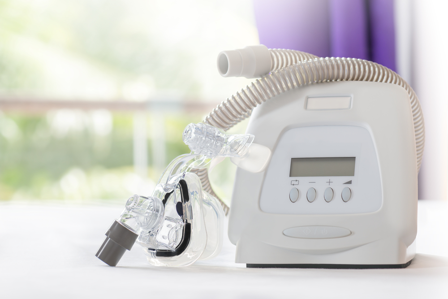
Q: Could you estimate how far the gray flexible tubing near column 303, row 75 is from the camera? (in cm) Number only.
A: 57.5
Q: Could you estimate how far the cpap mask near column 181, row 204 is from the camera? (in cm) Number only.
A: 53.9
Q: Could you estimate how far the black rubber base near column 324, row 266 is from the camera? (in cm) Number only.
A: 55.1
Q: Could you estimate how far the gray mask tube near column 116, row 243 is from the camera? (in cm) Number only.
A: 52.8
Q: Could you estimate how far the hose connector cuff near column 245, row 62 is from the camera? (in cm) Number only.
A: 58.7
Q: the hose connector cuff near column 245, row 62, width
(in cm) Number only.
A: 2.9
